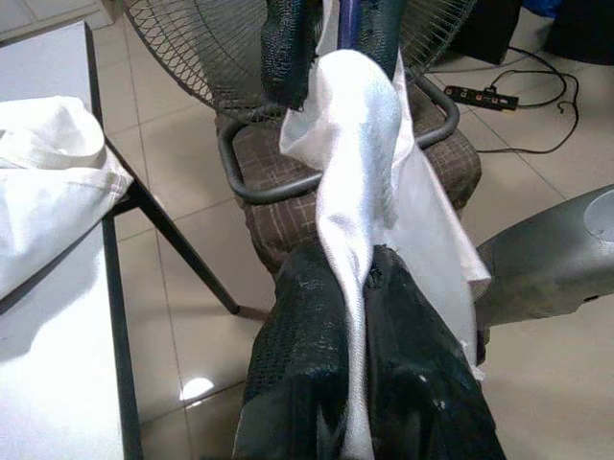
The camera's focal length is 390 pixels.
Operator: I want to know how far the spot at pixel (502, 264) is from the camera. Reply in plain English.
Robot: The estimated depth of the spot at pixel (502, 264) from the camera is 15.7 inches.
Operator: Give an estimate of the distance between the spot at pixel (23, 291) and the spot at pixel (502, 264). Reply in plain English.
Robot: The actual distance between the spot at pixel (23, 291) and the spot at pixel (502, 264) is close to 16.4 inches.
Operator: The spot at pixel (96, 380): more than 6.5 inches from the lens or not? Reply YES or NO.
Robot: YES
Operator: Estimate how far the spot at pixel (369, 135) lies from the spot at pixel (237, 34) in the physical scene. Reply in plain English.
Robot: The distance separating the spot at pixel (237, 34) and the spot at pixel (369, 135) is roughly 18.8 inches.
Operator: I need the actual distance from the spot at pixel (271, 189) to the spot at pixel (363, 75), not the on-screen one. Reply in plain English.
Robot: As the crow flies, the spot at pixel (271, 189) to the spot at pixel (363, 75) is 22.2 inches.
